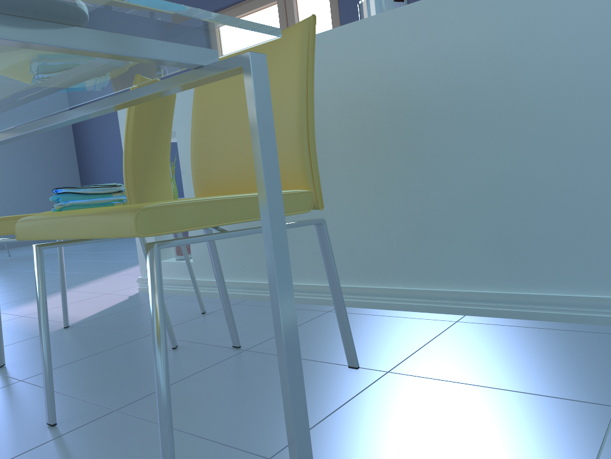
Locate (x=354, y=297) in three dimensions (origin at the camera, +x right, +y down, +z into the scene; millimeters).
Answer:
(143, 200, 1559)

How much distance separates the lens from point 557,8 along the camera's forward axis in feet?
3.75

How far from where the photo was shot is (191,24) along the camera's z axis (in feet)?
1.96

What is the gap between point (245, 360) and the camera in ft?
3.93

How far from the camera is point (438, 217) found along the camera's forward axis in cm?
137

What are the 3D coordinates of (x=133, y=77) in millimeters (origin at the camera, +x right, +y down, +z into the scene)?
(-270, -238, 833)

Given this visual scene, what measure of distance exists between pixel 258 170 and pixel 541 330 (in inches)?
32.7

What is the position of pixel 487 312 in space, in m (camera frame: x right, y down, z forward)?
(0.45, 0.21, 1.32)

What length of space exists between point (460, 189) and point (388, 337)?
1.36 ft

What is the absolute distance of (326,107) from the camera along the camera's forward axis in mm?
1537

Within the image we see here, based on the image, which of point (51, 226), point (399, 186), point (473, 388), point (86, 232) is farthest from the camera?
point (399, 186)

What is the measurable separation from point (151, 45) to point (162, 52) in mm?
16

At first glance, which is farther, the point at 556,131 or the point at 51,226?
the point at 556,131

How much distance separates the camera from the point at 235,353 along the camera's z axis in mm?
1258

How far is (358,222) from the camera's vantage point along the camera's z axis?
5.01 feet

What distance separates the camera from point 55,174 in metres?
6.24

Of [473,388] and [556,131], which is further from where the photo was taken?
[556,131]

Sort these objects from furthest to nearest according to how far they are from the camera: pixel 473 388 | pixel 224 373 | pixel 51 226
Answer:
pixel 224 373, pixel 473 388, pixel 51 226

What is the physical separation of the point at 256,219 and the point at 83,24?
1.28 feet

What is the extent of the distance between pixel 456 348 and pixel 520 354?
13cm

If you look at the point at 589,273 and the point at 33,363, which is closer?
the point at 589,273

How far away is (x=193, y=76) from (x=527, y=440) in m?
0.68

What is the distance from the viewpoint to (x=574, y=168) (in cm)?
117
